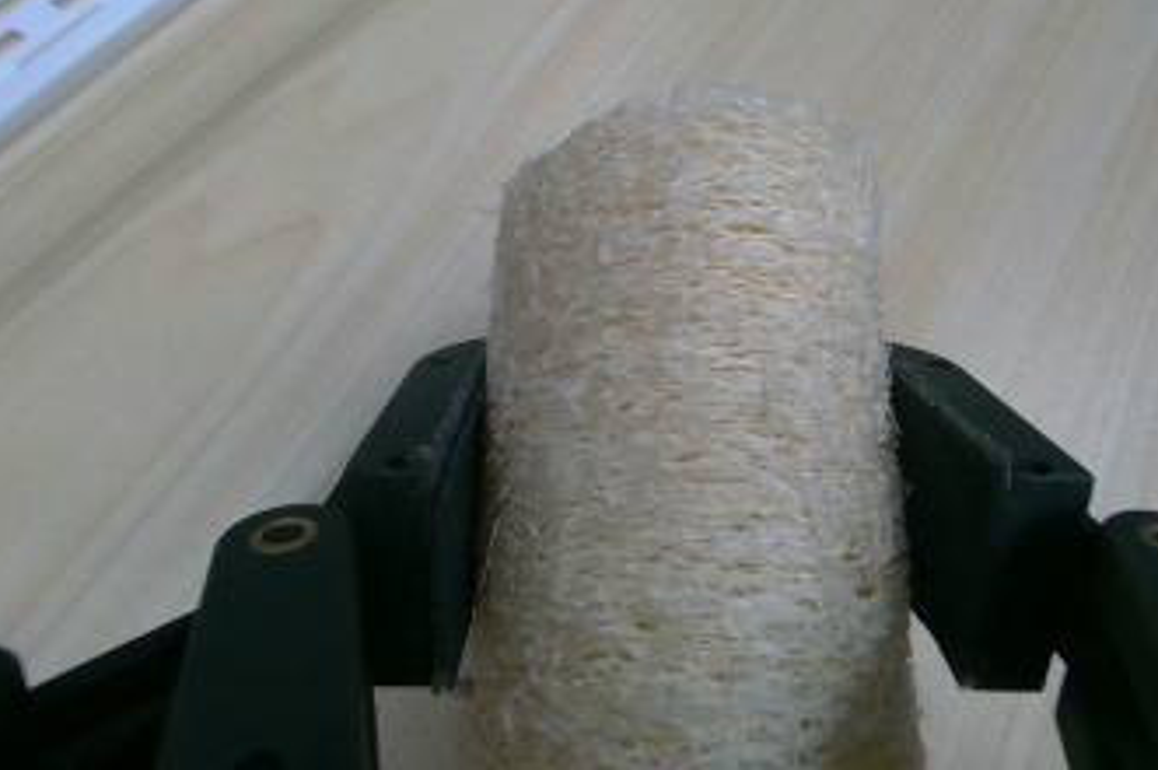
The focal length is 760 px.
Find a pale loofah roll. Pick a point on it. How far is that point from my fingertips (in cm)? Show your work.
Where the fingertips would meet: pixel (677, 400), depth ≈ 11.4 cm
Pale loofah roll: pixel (690, 617), depth ≈ 5.6 cm
Ahead = object depth − fingertip depth = 5.6 − 11.4 = -5.8 cm
Right of the fingertips ≈ -0.4 cm
Down from the fingertips ≈ 1.2 cm
Distance = √(ahead² + right² + down²) = √((-5.8)² + (-0.4)² + 1.2²) = 5.9 cm
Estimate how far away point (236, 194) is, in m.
0.152
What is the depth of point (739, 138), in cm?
6.9
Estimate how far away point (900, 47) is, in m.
0.177
